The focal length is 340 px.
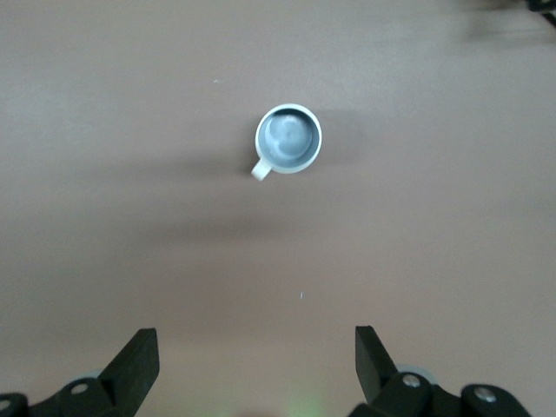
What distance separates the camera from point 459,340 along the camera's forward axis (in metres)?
0.591

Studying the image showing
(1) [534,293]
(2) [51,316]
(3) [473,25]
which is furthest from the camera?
(2) [51,316]

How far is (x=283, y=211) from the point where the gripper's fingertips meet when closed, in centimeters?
37.9

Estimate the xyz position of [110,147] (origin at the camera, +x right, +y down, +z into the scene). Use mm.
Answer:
(-264, -98, 521)

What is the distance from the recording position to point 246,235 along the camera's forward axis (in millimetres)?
553

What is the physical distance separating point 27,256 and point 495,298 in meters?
0.809

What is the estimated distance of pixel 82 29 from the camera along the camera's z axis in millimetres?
475

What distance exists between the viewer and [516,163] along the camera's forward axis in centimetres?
50.1

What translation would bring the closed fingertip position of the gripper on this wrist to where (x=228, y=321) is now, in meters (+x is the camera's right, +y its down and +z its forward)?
(-0.082, 0.141, 0.437)

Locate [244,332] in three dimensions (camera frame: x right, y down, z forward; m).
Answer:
(-0.064, 0.221, 0.605)

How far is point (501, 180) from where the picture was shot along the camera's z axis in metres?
0.509

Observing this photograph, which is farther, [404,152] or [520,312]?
[520,312]

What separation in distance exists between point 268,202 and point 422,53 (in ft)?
1.010

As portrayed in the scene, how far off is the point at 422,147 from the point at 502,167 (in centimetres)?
12.7

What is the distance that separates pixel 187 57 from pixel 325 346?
0.527m

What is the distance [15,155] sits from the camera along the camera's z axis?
1.742 feet

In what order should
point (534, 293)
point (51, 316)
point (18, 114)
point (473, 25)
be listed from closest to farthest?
1. point (473, 25)
2. point (18, 114)
3. point (534, 293)
4. point (51, 316)

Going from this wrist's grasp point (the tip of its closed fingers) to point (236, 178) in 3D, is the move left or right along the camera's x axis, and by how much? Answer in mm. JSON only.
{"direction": "left", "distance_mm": 57}

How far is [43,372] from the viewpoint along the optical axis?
0.651m

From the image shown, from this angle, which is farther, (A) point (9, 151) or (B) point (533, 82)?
(A) point (9, 151)

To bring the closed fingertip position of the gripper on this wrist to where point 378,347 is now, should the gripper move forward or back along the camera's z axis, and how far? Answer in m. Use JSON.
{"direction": "back", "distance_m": 0.036}

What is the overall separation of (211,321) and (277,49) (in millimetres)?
460

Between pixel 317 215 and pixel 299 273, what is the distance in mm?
106

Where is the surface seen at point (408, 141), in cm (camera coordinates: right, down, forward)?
(19.1, -10.2, 49.9)

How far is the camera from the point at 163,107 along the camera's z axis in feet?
1.641

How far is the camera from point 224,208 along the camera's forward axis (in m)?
0.542

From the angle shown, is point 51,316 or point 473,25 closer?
point 473,25
